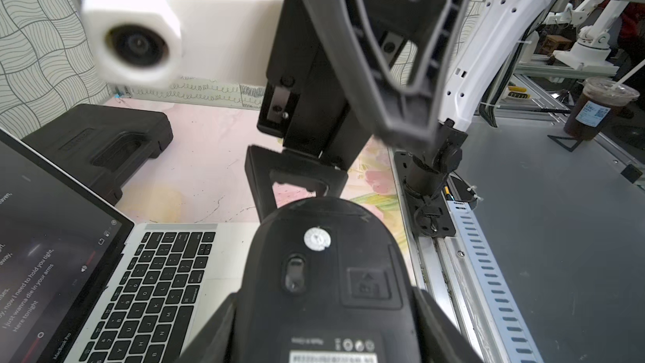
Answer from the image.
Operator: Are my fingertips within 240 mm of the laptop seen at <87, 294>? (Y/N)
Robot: N
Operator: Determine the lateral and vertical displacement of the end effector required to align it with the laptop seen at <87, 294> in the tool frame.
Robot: left 285 mm; down 191 mm
